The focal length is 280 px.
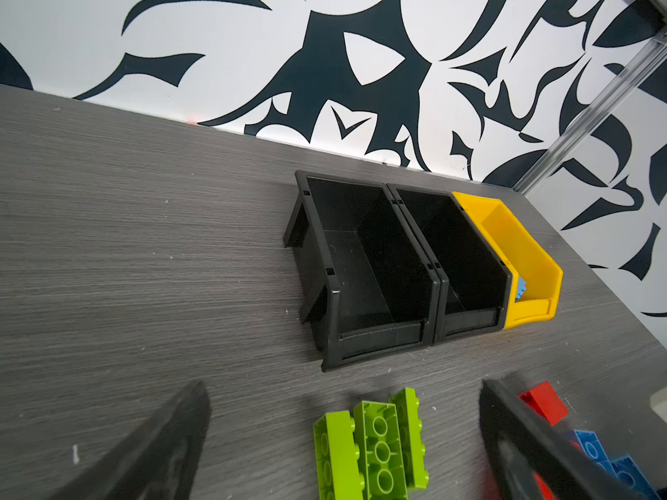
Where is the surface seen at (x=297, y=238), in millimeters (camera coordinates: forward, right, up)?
(322, -41, 13)

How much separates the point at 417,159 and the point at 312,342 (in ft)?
1.76

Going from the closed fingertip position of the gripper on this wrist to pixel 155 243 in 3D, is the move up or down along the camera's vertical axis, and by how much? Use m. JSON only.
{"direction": "up", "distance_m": 0.054}

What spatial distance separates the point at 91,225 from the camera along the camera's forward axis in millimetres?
264

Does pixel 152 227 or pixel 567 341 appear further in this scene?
pixel 567 341

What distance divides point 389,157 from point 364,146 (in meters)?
0.07

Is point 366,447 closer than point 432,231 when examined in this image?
Yes

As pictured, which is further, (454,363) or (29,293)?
(454,363)

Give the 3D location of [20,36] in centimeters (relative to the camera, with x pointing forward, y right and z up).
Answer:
(33.4, -37.6, 24.0)

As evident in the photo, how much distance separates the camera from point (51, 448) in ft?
0.56

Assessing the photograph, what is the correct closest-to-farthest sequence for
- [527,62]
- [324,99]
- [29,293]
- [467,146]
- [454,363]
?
[29,293] < [454,363] < [324,99] < [527,62] < [467,146]

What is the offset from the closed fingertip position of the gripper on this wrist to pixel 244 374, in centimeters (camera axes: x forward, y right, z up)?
(13.7, -7.5, -4.8)

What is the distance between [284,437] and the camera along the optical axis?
0.22 metres

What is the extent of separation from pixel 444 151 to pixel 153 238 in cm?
63.9

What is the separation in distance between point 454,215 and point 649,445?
1.206 feet

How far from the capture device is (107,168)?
0.31 metres

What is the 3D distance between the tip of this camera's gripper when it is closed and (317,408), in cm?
16.2

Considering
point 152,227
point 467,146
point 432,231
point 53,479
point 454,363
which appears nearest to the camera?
point 53,479

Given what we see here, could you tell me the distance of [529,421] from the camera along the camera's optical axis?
0.07 m

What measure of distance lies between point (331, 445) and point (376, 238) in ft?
0.71

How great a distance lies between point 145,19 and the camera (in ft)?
1.16

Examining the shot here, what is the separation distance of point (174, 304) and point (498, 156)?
2.705ft

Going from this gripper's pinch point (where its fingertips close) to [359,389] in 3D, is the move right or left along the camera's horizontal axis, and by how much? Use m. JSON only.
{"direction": "right", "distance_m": 0.023}

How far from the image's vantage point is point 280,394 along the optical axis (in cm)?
23.5

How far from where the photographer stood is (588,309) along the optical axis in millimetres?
520

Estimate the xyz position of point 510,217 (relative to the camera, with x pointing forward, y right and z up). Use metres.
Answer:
(0.433, 0.278, 0.048)

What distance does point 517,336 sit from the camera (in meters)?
0.39
